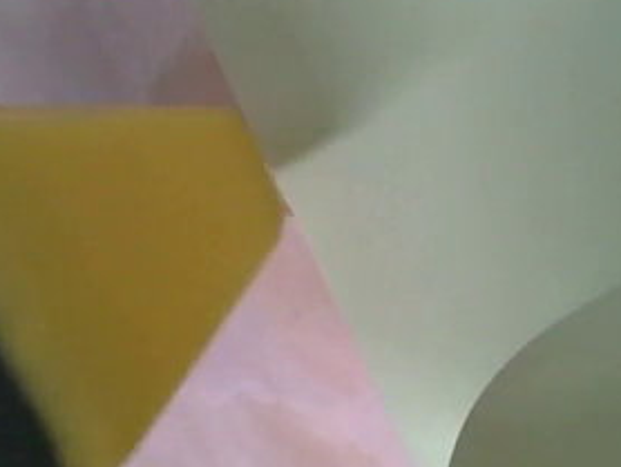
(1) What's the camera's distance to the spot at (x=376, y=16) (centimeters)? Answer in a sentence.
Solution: From the viewpoint of this photo, the spot at (x=376, y=16) is 10.2cm away.
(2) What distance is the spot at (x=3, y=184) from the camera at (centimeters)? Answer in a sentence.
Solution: From the lens, the spot at (x=3, y=184) is about 7.3cm away.
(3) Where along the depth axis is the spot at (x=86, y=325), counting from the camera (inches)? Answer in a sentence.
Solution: The spot at (x=86, y=325) appears at a camera distance of 3.0in.
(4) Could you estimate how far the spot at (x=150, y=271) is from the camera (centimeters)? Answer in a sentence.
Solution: Seen from the camera, the spot at (x=150, y=271) lies at a depth of 8.4cm.
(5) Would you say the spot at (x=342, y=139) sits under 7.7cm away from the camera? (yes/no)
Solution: no
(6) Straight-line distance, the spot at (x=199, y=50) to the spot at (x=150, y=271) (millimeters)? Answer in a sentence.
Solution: A straight line from the spot at (x=199, y=50) to the spot at (x=150, y=271) would be 51mm long.
